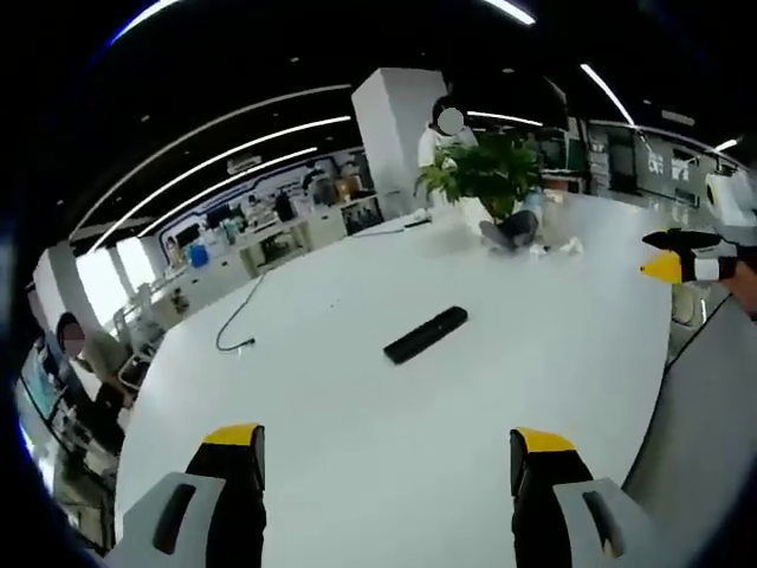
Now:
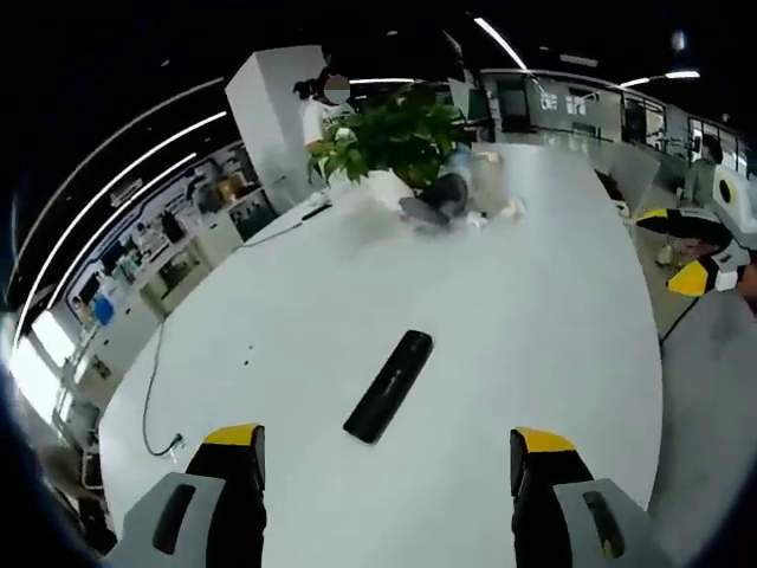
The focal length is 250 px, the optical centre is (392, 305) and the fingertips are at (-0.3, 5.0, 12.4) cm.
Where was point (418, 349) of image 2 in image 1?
[456, 318]
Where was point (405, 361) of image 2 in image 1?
[444, 322]
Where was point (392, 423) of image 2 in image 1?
[418, 356]
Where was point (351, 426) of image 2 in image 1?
[389, 350]
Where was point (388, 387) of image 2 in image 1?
[425, 334]
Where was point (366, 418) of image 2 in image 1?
[401, 349]
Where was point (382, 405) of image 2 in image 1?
[416, 344]
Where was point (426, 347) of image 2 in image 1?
[462, 319]
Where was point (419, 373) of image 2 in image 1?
[450, 332]
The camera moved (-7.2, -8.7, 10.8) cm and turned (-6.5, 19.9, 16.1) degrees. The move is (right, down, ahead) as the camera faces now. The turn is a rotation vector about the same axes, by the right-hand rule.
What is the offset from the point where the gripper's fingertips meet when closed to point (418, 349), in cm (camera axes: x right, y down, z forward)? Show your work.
Match in image 1: (456, 318)
Lens distortion: small
With the camera's turn undone = (456, 318) rotated by (6.5, -19.9, -16.1) degrees = (366, 284)
Parallax in y = 284 - 349 = -65 px
Pixels from centre = 284 - 305 = -21 px
Depth = (focal length * move down - pixels from centre * move ahead) / parallax = (250 * (-8.7) - (-21) * 10.8) / (-65) = (-2175 - (-226.8)) / (-65) = -1948.2 / (-65) = 30.0 cm
Right of the camera = (x - centre x) * depth / focal length = (418 - 392) * 30.0 / 250 = 3.1 cm
Down from the camera = (y - centre y) * depth / focal length = (349 - 305) * 30.0 / 250 = 5.3 cm
From the fingertips = (right, down, depth) - fingertips = (3.1, 5.3, 30.0) - (-0.3, 5.0, 12.4) = (3.4, 0.3, 17.6) cm
Would the fingertips close on that exact spot? no
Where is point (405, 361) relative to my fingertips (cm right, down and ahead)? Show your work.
Match in image 1: (444, 322)
Lens distortion: small
With the camera's turn undone = (444, 322) rotated by (6.5, -19.9, -16.1) degrees = (356, 291)
Parallax in y = 291 - 361 = -70 px
Pixels from centre = 291 - 305 = -14 px
Depth = (focal length * move down - pixels from centre * move ahead) / parallax = (250 * (-8.7) - (-14) * 10.8) / (-70) = (-2175 - (-151.2)) / (-70) = -2023.8 / (-70) = 28.9 cm
Right of the camera = (x - centre x) * depth / focal length = (405 - 392) * 28.9 / 250 = 1.5 cm
Down from the camera = (y - centre y) * depth / focal length = (361 - 305) * 28.9 / 250 = 6.5 cm
From the fingertips = (right, down, depth) - fingertips = (1.5, 6.5, 28.9) - (-0.3, 5.0, 12.4) = (1.8, 1.5, 16.5) cm
Would the fingertips close on that exact spot? no
